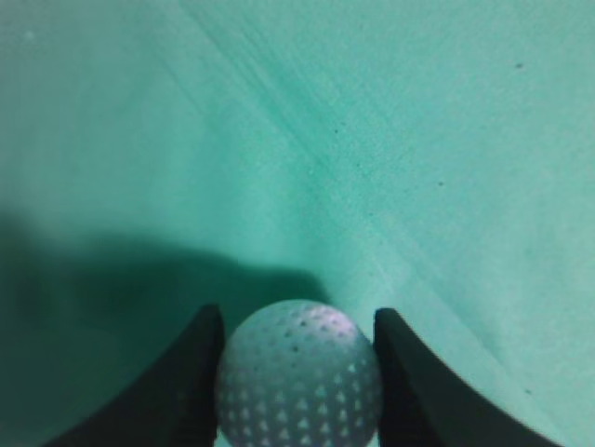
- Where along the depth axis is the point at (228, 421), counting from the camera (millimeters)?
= 96
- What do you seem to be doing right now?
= I seem to be gripping or picking up a rounded, dotted object.
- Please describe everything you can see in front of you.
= I see a pale, rounded object covered in small dimples or dots, at the bottom of the view between two dark gripper fingers. Behind it is a green-teal surface with some diagonal streaks and small dark specks. A dark shadow falls across the lower left.
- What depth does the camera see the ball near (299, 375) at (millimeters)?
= 95
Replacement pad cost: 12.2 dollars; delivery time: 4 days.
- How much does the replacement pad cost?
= 12.2 dollars
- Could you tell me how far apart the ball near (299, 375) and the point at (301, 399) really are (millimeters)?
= 5
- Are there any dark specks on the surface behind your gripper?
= Yes, there are a few small dark specks on it.
